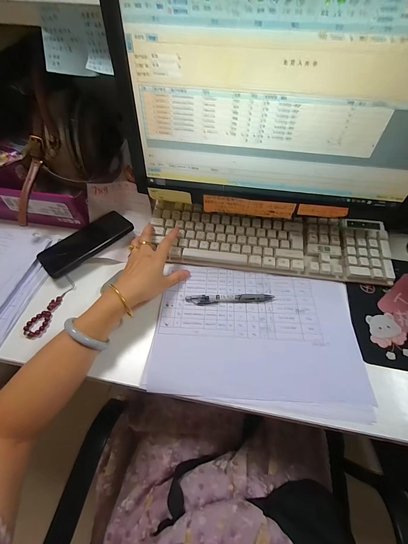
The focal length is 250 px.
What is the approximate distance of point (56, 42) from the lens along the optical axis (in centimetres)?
34.9

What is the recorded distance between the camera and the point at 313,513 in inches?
13.40

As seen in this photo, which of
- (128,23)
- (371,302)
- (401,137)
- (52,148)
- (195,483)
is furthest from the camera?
(52,148)

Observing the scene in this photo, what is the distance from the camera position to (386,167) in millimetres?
344

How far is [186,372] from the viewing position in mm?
334

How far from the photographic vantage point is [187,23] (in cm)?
26.4

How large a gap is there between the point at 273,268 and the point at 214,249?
107mm

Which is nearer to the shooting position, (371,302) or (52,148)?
(371,302)

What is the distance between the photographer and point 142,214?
1.661 ft

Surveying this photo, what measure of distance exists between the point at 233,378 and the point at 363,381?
17.2 cm

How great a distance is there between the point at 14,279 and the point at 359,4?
0.563 meters

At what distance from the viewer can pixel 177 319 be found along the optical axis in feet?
1.251

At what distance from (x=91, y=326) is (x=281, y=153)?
1.165ft

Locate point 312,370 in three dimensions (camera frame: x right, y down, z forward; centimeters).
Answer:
(15.0, 13.6, 33.8)

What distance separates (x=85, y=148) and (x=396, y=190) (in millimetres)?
536

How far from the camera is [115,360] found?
346mm

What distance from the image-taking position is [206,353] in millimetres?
348

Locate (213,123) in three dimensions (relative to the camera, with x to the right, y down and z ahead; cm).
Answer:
(1.3, -20.2, 33.5)

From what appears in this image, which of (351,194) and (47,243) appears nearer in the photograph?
(351,194)

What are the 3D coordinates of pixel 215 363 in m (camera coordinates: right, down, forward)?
(0.016, 0.127, 0.340)

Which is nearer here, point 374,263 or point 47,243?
point 374,263

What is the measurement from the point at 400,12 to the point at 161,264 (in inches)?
14.86

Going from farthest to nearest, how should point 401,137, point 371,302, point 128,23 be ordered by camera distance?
point 371,302 → point 401,137 → point 128,23
